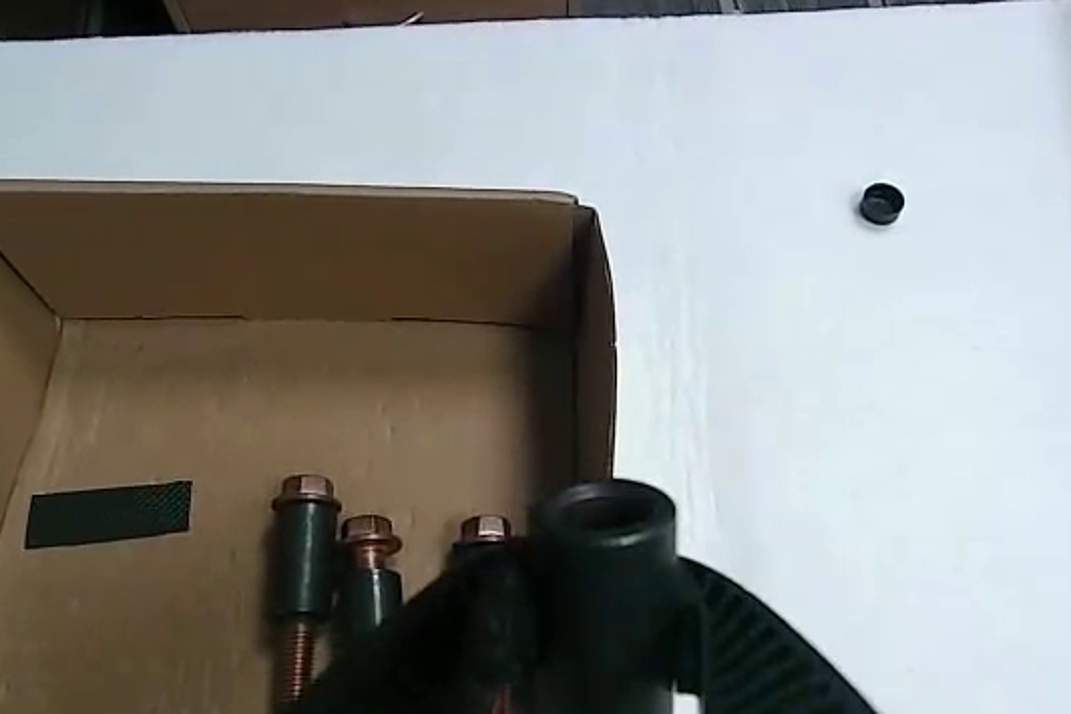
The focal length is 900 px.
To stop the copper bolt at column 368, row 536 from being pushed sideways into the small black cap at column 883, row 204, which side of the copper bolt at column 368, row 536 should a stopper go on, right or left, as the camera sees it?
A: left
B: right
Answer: B
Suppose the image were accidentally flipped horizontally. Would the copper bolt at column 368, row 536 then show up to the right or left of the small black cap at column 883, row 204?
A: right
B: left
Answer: A
